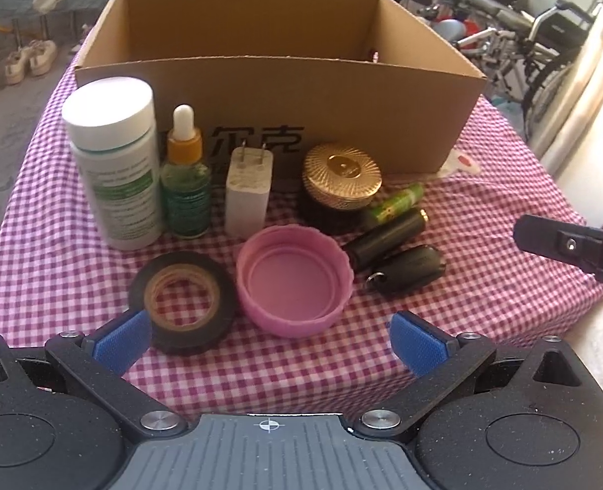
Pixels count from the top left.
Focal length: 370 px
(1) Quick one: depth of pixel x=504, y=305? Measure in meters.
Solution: 0.26 m.
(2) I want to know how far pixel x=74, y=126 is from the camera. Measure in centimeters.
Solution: 15 cm.
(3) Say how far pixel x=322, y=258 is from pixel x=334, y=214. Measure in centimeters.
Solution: 3 cm.
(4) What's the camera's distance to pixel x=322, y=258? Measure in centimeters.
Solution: 25 cm.
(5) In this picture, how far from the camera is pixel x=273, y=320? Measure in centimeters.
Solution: 20 cm.
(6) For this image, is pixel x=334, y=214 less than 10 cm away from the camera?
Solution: No.
